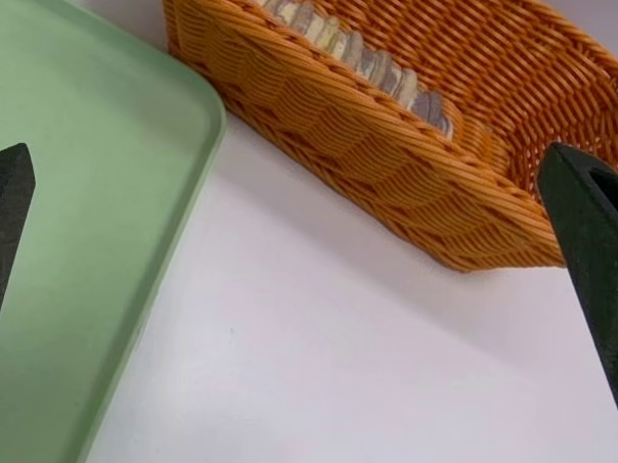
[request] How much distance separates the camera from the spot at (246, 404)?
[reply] Around 292 millimeters.
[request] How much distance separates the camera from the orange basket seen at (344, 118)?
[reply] Around 324 millimeters.
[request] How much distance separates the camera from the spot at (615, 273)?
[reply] Around 97 millimeters.
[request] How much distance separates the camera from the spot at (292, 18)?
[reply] Around 351 millimeters.
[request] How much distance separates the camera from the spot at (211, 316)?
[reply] Around 305 millimeters.
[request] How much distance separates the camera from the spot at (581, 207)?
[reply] Around 107 millimeters.
